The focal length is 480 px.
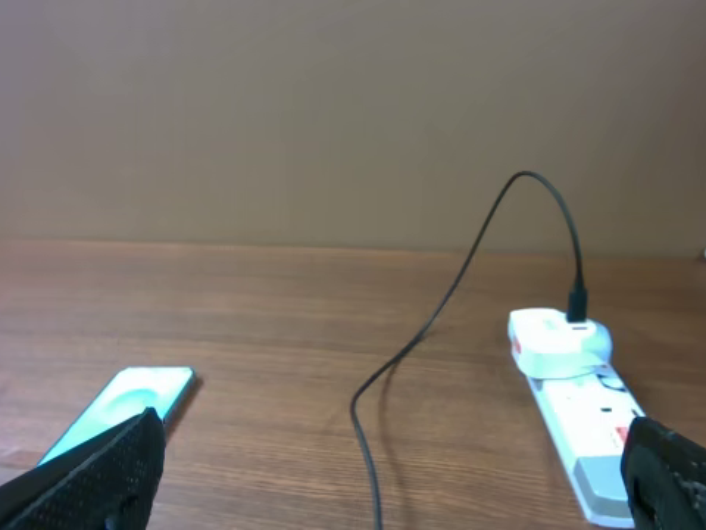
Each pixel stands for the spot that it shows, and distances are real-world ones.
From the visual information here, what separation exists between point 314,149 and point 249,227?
0.150 m

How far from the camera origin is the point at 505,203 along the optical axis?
592mm

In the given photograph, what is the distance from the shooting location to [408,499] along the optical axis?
0.293m

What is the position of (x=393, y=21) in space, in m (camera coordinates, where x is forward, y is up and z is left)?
(0.529, 0.272, -0.046)

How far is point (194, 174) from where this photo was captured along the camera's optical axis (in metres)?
0.665

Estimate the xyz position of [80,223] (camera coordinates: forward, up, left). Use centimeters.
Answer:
(73.8, 6.2, 40.1)

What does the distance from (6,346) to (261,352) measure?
0.254 meters

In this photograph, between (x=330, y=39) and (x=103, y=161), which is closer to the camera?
(x=330, y=39)

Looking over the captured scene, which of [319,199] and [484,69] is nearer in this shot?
[484,69]

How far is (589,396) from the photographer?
324 mm

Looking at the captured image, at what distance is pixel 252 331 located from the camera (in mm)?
483

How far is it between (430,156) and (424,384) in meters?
0.307

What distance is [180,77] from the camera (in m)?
0.610

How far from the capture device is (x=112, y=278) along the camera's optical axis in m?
0.617

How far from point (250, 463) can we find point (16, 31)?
625mm

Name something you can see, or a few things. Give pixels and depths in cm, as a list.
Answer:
- phone (134, 401): 38.8 cm

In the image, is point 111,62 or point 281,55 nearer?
point 281,55

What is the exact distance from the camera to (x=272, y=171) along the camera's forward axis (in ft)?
2.096
